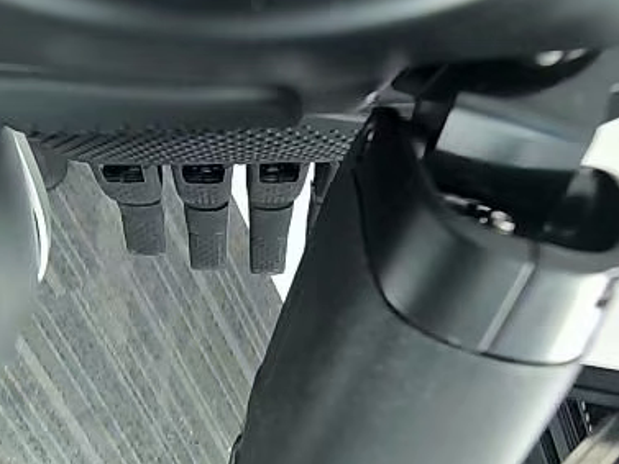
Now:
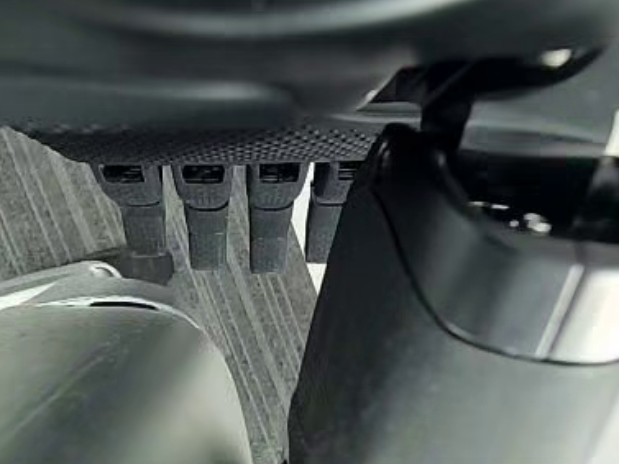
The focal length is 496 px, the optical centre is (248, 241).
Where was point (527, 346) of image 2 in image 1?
moved
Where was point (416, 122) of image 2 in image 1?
on the gripper
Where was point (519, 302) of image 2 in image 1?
moved
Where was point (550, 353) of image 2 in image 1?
moved
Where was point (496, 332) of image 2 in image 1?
moved
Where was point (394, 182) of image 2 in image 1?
on the gripper
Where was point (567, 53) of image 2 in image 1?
on the gripper
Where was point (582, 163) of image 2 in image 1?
on the gripper
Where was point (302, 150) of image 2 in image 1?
on the gripper
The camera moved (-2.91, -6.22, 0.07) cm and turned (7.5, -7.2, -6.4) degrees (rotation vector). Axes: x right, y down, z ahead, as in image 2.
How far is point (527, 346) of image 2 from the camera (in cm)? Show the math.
Same point in image 1: it moved, so can't triangulate
Depth ≈ 5.0 cm
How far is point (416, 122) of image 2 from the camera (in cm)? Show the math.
Same point in image 1: it moves with the camera, so can't triangulate
Depth ≈ 6.6 cm
